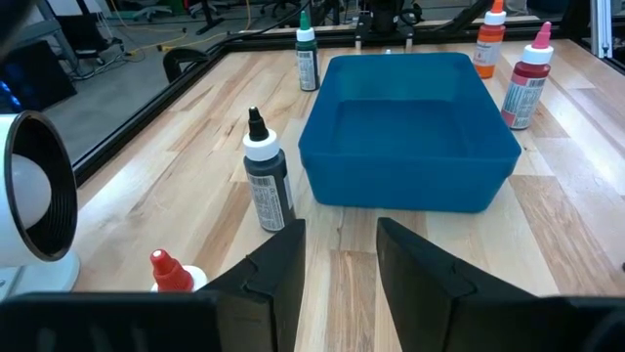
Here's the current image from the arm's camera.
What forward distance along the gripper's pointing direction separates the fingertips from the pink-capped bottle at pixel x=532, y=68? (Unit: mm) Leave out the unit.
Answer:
272
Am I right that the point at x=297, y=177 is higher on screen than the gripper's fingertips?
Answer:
yes
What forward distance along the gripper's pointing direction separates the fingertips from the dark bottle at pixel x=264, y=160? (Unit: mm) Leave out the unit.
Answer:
145
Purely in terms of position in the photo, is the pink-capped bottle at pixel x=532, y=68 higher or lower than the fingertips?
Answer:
higher
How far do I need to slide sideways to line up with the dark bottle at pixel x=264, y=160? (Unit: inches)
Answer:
2.0 to the left
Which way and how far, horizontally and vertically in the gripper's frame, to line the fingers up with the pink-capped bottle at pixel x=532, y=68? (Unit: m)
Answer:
0.231 to the right; 0.051 up
